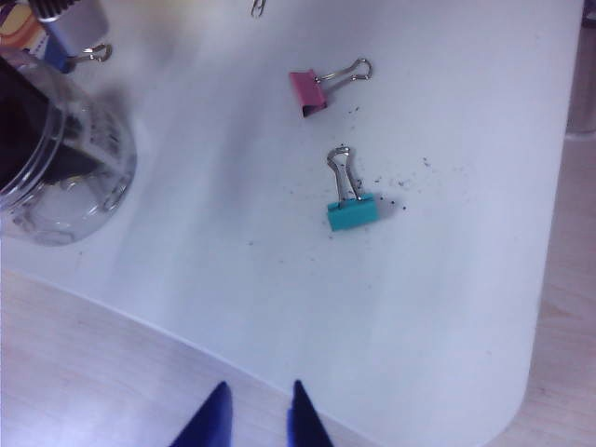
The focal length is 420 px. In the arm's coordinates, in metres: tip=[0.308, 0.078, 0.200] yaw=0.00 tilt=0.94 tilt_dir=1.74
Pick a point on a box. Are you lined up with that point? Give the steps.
Box: pixel (56, 158)
Where the gripper would land if lowered straight down: (344, 387)
Error right in the picture ≈ -0.135 m
Error up in the picture ≈ 0.105 m
Picture right, in the arm's axes = (cos(yaw), sin(yaw)) = (cos(0.00), sin(0.00)) = (1.000, 0.000)
Picture up, in the arm's axes = (-sin(yaw), cos(yaw)) = (0.000, 1.000)
Move = error right · picture right + error up · picture up = -0.135 · (1.000, 0.000) + 0.105 · (0.000, 1.000) = (-0.135, 0.105) m
New position = tip + move = (0.308, 0.078) + (-0.135, 0.105) = (0.173, 0.183) m
Length of the move = √((-0.135)² + 0.105²) = 0.171 m
Lined up (within 0.02 m)? 0.171 ≥ 0.02, so no
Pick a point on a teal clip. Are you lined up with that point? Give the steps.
Teal clip: pixel (353, 209)
Where the gripper would land if lowered straight down: (344, 387)
Error right in the picture ≈ 0.008 m
Error up in the picture ≈ 0.087 m
Picture right, in the arm's axes = (cos(yaw), sin(yaw)) = (cos(0.00), sin(0.00)) = (1.000, 0.000)
Picture up, in the arm's axes = (-sin(yaw), cos(yaw)) = (0.000, 1.000)
Move = error right · picture right + error up · picture up = 0.008 · (1.000, 0.000) + 0.087 · (0.000, 1.000) = (0.008, 0.087) m
New position = tip + move = (0.308, 0.078) + (0.008, 0.087) = (0.316, 0.165) m
Length of the move = √(0.008² + 0.087²) = 0.087 m
Lined up (within 0.02 m)? 0.087 ≥ 0.02, so no
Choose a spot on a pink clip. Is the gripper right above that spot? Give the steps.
Pink clip: pixel (312, 91)
Where the gripper would land if lowered straight down: (344, 387)
Error right in the picture ≈ -0.015 m
Error up in the picture ≈ 0.165 m
Picture right, in the arm's axes = (cos(yaw), sin(yaw)) = (cos(0.00), sin(0.00)) = (1.000, 0.000)
Picture up, in the arm's axes = (-sin(yaw), cos(yaw)) = (0.000, 1.000)
Move = error right · picture right + error up · picture up = -0.015 · (1.000, 0.000) + 0.165 · (0.000, 1.000) = (-0.015, 0.165) m
New position = tip + move = (0.308, 0.078) + (-0.015, 0.165) = (0.293, 0.243) m
Length of the move = √((-0.015)² + 0.165²) = 0.166 m
Lined up (within 0.02 m)? 0.166 ≥ 0.02, so no
